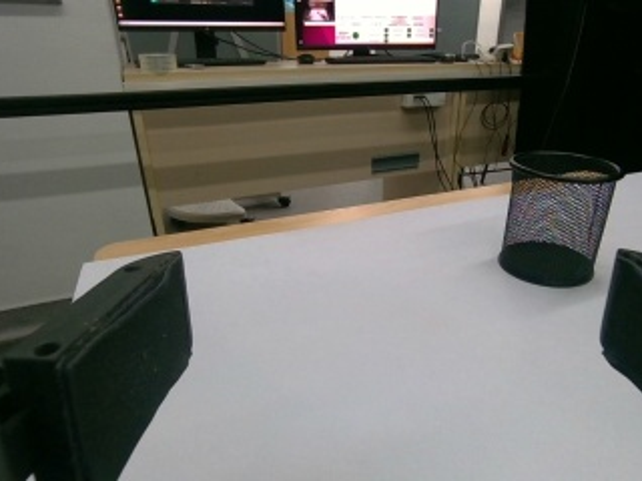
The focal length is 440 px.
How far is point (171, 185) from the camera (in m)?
1.434
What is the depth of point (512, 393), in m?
0.260
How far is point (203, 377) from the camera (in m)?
0.275
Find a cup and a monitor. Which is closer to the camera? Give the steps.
Cup: pixel (564, 183), depth ~ 33.7 cm
Monitor: pixel (360, 25), depth ~ 176.9 cm
Compare the depths: 33.7 < 176.9
Answer: cup
